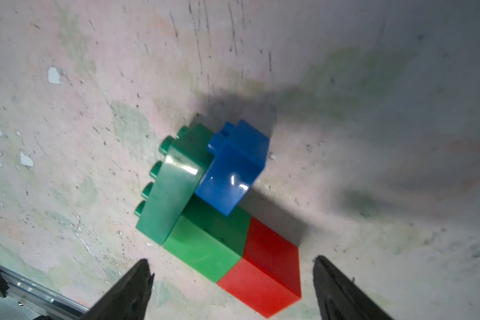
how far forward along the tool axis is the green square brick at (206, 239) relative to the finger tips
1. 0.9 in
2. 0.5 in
2.
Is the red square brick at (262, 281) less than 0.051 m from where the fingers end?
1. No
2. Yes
2.
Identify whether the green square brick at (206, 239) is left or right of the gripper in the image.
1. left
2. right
1.
